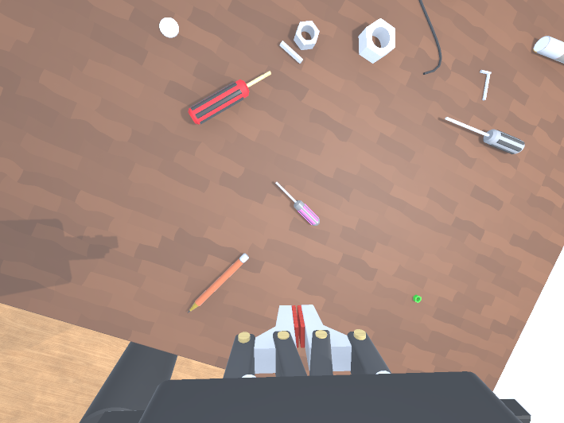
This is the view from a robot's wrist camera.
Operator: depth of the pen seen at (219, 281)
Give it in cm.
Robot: 33.4
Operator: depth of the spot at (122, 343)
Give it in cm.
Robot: 114.1
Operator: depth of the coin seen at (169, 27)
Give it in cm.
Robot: 29.8
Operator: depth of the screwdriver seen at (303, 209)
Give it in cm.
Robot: 34.0
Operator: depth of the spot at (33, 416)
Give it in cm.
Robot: 110.7
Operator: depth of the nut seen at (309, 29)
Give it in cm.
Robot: 32.2
